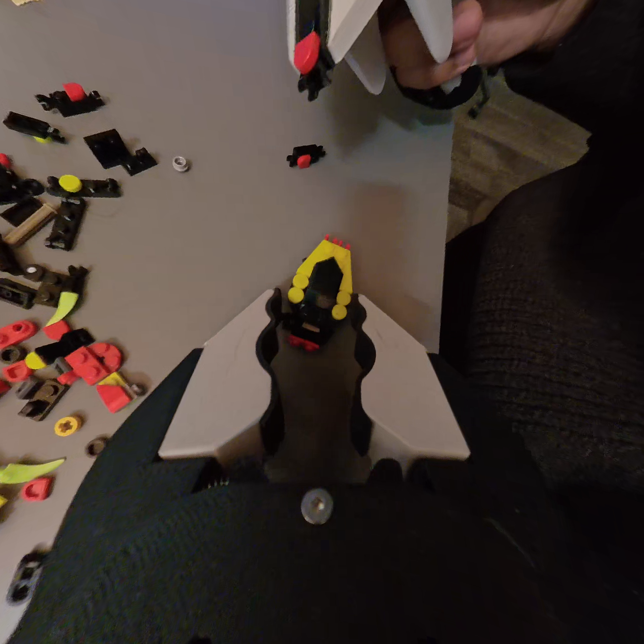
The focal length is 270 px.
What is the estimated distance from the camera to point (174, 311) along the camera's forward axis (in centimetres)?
13.7

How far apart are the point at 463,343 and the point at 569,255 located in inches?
3.24

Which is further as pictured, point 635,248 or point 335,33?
point 635,248

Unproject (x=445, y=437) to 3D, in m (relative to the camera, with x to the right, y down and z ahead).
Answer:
(0.030, 0.028, 0.067)

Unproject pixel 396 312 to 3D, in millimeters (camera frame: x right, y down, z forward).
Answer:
(47, -6, 172)

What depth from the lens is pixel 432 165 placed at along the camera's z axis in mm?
212

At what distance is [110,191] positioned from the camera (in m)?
0.139

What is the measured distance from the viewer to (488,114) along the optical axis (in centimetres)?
141.6

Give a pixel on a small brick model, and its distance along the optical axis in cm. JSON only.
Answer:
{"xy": [324, 278], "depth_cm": 13.8}

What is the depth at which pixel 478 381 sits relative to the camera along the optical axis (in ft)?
0.504

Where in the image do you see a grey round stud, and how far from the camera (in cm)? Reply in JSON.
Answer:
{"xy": [181, 163], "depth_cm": 15.6}

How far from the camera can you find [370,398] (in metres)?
0.076

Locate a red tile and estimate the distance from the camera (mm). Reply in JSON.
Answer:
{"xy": [306, 157], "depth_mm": 171}

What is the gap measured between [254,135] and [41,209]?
0.396 feet

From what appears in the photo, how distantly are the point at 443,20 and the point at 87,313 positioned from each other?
19.7cm

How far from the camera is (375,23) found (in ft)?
0.416

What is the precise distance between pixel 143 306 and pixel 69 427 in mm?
59

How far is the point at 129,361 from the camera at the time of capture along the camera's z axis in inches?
5.00

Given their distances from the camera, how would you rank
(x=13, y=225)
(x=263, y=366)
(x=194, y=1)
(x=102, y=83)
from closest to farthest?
1. (x=263, y=366)
2. (x=13, y=225)
3. (x=102, y=83)
4. (x=194, y=1)

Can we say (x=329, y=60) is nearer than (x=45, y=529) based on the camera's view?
Yes
